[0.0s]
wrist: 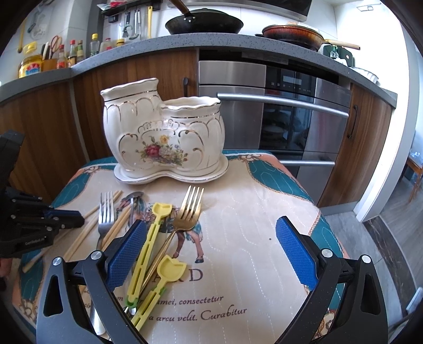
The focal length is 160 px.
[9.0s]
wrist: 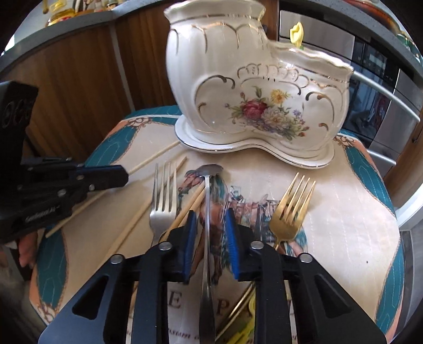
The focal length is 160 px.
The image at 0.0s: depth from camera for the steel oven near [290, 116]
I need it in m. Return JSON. {"value_m": 0.481}
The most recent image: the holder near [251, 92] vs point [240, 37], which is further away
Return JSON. {"value": "holder near [251, 92]"}
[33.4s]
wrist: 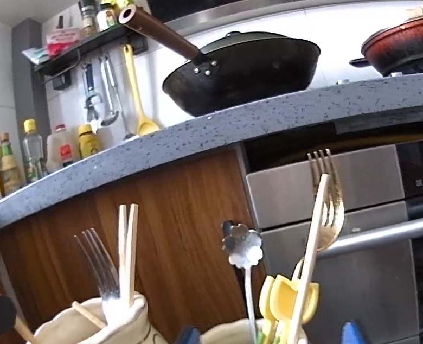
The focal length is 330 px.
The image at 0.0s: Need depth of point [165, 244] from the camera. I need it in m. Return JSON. {"value_m": 0.149}
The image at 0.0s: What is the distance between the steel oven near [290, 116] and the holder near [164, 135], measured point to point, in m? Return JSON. {"value_m": 0.463}
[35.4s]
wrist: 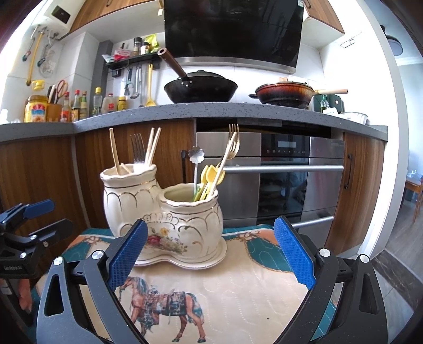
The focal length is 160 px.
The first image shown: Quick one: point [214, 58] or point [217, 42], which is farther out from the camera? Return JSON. {"value": "point [214, 58]"}
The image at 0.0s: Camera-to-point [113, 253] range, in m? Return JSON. {"value_m": 0.068}
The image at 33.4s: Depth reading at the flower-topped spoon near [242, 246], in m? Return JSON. {"value_m": 0.214}
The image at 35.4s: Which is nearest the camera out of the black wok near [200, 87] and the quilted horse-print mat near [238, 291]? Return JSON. {"value": "quilted horse-print mat"}
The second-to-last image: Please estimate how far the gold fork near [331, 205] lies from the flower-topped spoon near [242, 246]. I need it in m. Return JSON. {"value_m": 0.065}
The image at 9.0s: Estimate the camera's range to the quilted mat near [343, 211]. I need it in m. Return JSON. {"value_m": 0.119}
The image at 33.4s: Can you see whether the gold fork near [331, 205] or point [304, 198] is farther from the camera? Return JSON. {"value": "point [304, 198]"}
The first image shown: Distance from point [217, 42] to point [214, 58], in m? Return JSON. {"value_m": 0.078}
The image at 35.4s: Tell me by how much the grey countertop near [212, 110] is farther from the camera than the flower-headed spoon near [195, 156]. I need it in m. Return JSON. {"value_m": 0.159}
